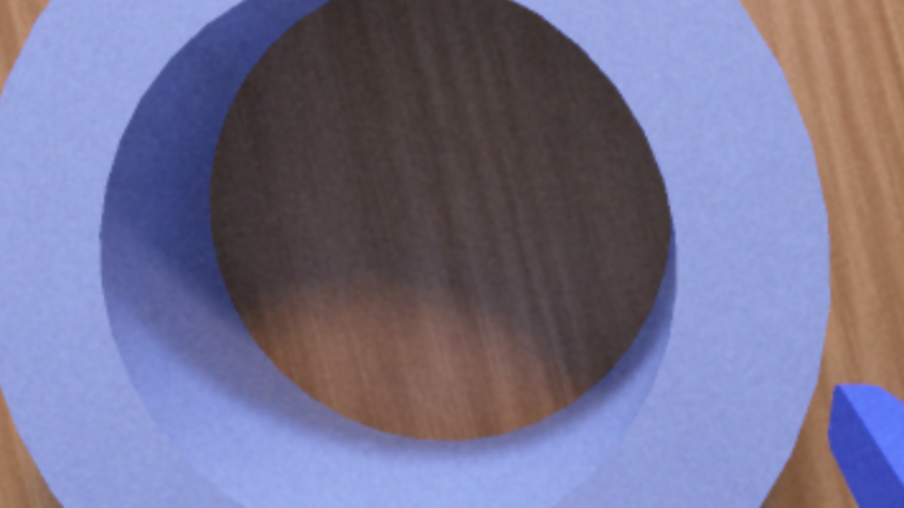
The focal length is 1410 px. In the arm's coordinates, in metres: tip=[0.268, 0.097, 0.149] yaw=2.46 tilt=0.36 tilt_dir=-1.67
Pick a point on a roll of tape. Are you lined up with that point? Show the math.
Roll of tape: pixel (153, 100)
Going straight down, the gripper lands at: (482, 240)
Error right in the image ≈ -0.040 m
Error up in the image ≈ 0.024 m
Image right, in the arm's axes = (cos(yaw), sin(yaw)) = (cos(2.46), sin(2.46)) = (-0.777, 0.630)
Image up, in the arm's axes = (-sin(yaw), cos(yaw)) = (-0.630, -0.777)
Move = error right * image right + error up * image up = -0.040 * (-0.777, 0.630) + 0.024 * (-0.630, -0.777) = (0.016, -0.044) m
Goal = tip + move = (0.268, 0.097) + (0.016, -0.044) = (0.284, 0.053) m
Distance to move = sqrt(0.016^2 + (-0.044)^2) = 0.047 m
Lined up (within 0.02 m)? 0.047 >= 0.02, so no
